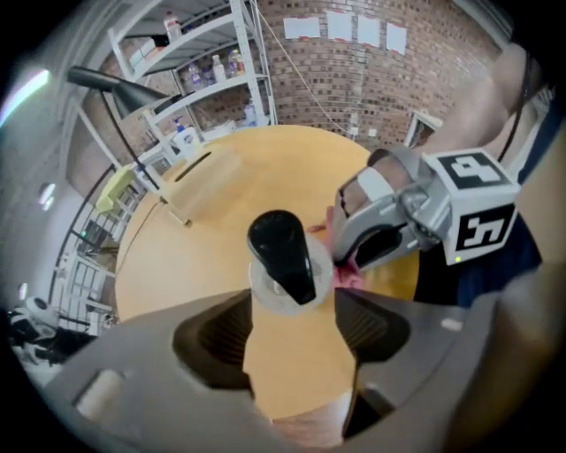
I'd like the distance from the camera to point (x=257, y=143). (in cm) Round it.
Approximately 46 centimeters
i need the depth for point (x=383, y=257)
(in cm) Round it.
Approximately 13 centimeters
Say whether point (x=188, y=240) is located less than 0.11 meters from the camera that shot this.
No
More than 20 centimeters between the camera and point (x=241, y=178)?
Yes
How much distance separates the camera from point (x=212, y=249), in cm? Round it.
Approximately 23 centimeters
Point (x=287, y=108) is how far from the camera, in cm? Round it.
Approximately 109 centimeters
